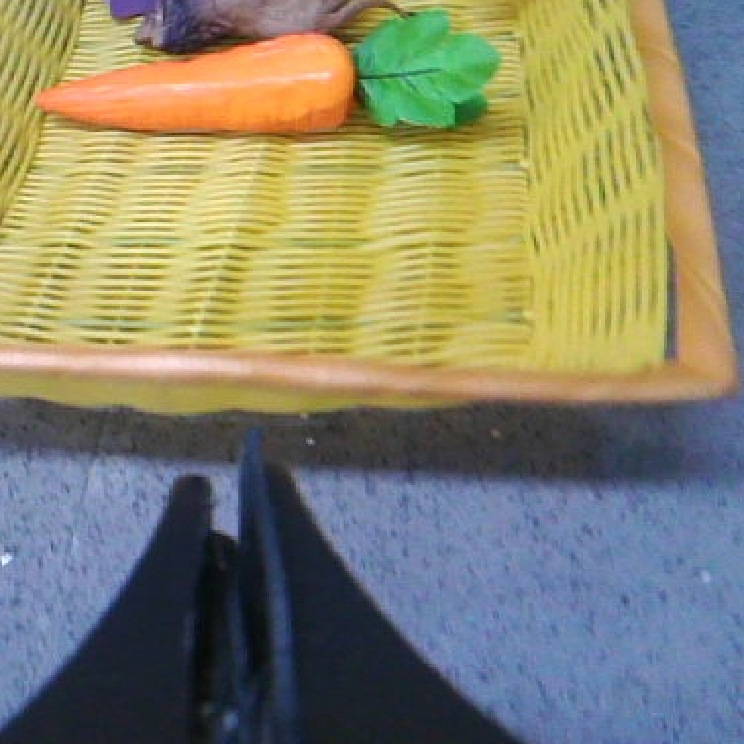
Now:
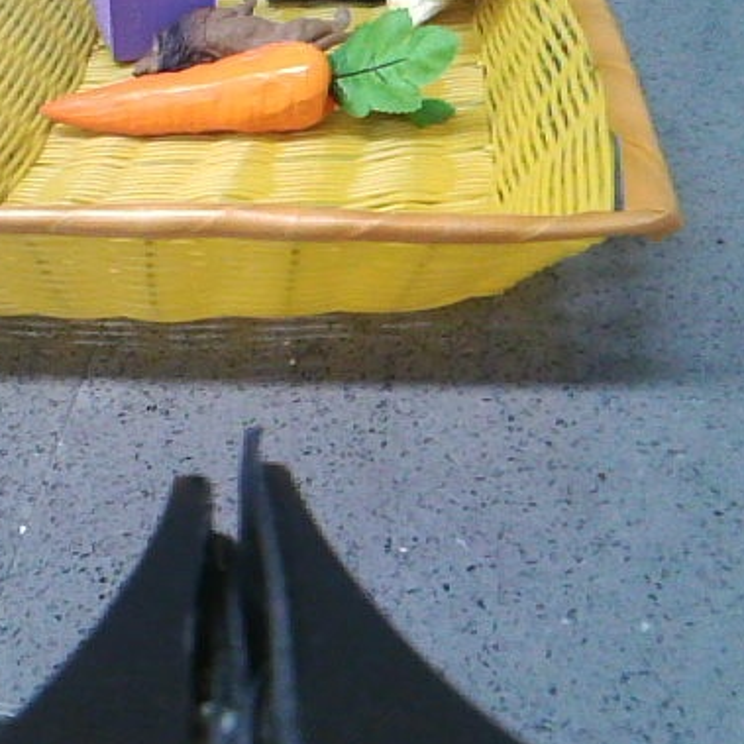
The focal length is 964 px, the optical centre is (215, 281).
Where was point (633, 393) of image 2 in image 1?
[661, 494]
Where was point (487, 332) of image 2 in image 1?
[514, 409]
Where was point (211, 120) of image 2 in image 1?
[221, 122]
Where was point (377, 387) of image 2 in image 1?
[399, 478]
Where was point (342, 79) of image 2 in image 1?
[367, 80]
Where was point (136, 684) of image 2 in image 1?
on the gripper
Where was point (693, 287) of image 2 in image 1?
hidden
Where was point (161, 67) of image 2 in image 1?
[166, 42]
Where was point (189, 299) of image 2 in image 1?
[206, 401]
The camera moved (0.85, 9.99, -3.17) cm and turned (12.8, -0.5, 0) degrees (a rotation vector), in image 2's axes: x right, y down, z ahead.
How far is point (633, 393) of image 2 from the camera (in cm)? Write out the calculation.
In image 1: (661, 494)
Lens distortion: small
Without the rotation = (661, 494) rotated by (-12.8, 0.5, 0) degrees = (707, 737)
Shift in y = 737 − 393 = 344 px
Pixels from centre = 737 − 281 = 456 px
Depth = (focal length × move down − pixels from centre × move ahead) / shift = (964 × 9.99 − 456 × (-3.17)) / 344 = (9630.36 − (-1445.52)) / 344 = 11075.88 / 344 = 32.2 cm
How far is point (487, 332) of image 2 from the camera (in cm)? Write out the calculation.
In image 1: (514, 409)
Lens distortion: small
Without the rotation = (514, 409) rotated by (-12.8, 0.5, 0) degrees = (541, 640)
Shift in y = 640 − 332 = 308 px
Pixels from centre = 640 − 281 = 359 px
Depth = (focal length × move down − pixels from centre × move ahead) / shift = (964 × 9.99 − 359 × (-3.17)) / 308 = (9630.36 − (-1138.03)) / 308 = 10768.39 / 308 = 35.0 cm
